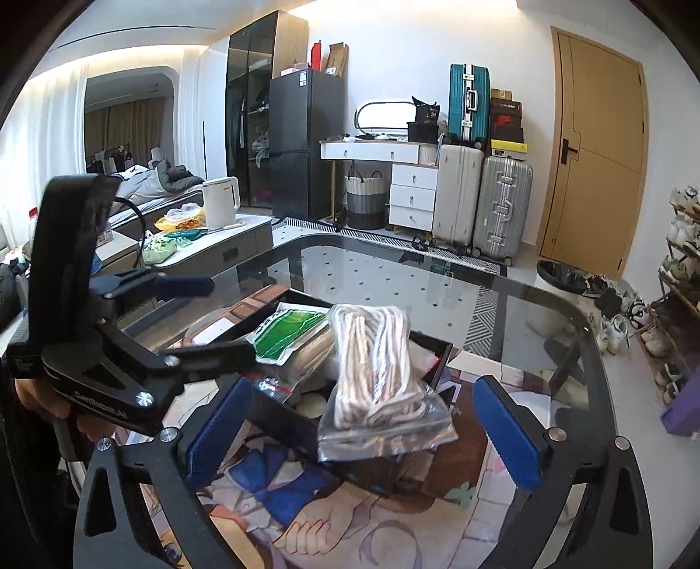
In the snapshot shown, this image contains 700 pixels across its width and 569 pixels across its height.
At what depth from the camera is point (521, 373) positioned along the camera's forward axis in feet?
0.917

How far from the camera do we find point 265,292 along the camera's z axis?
41.5 cm

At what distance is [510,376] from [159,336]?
0.475 meters

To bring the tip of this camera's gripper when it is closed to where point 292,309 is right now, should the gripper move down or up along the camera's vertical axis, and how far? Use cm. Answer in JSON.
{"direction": "up", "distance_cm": 3.1}

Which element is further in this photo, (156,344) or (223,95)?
(223,95)

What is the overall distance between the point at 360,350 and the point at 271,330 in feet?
0.304

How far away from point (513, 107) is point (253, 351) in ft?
6.973

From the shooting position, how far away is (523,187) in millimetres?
1389

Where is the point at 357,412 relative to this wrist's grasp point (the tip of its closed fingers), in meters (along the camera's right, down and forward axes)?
(-0.004, 0.025, 0.015)

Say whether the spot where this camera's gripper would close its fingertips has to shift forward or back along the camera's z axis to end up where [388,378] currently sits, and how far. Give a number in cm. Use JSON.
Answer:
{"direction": "forward", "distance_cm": 2.8}

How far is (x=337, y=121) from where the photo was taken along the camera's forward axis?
2.075 meters

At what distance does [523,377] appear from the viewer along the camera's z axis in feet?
0.900

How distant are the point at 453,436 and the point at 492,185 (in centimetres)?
179.3

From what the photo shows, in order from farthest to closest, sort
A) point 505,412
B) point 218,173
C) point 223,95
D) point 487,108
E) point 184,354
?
point 218,173, point 223,95, point 487,108, point 184,354, point 505,412

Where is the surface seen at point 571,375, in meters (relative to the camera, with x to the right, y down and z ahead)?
(0.285, 0.099, 0.277)

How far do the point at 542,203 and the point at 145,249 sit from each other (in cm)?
256.9

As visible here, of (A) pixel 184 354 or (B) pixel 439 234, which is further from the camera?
(B) pixel 439 234

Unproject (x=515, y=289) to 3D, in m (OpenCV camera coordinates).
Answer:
(0.309, -0.027, 0.485)

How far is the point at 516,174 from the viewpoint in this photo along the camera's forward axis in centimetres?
137.5

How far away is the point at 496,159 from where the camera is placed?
1.415m

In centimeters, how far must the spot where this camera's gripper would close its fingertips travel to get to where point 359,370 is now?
3.2

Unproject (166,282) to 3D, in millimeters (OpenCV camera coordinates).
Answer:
(-157, -16, 172)

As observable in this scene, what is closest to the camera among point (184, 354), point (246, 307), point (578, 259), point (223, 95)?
point (184, 354)

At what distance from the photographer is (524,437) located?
0.063m

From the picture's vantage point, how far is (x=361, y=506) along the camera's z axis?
160 mm

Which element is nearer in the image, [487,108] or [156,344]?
[156,344]

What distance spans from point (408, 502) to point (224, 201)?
1.219m
